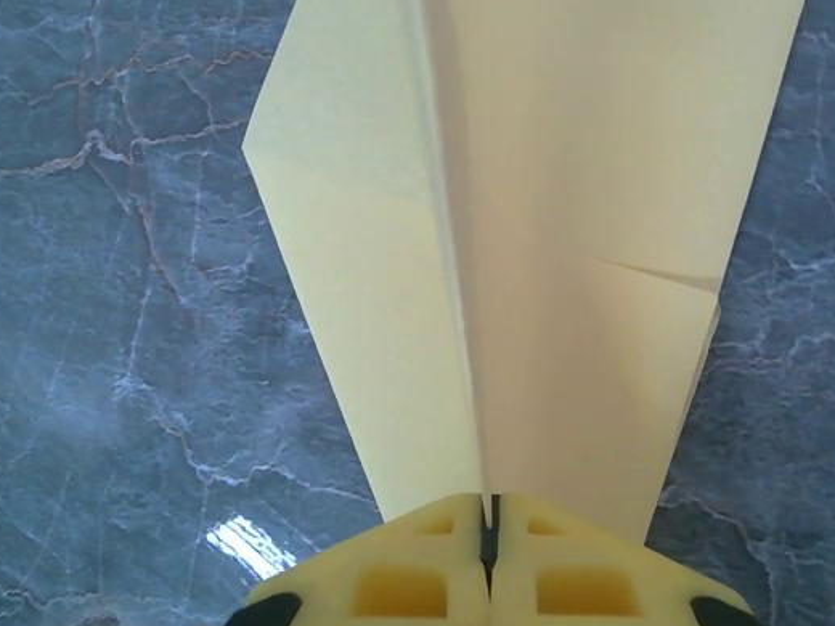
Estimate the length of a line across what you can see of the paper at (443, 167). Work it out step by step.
Actual span ≈ 9.4 cm
Edges: (256, 115), (729, 248)
Span in the image = √((729 - 256)² + (248 - 115)²) = 491 px
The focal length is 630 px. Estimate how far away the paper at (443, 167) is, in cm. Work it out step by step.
Depth = focal length · actual span / span in the image = 630 · 9.4 / 491 = 12.1 cm
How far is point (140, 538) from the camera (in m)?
0.117
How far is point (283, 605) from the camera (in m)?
0.062
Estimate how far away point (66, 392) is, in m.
0.126
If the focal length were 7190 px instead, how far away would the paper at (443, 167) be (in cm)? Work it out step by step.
Depth = focal length · actual span / span in the image = 7190 · 9.4 / 491 = 137.6 cm
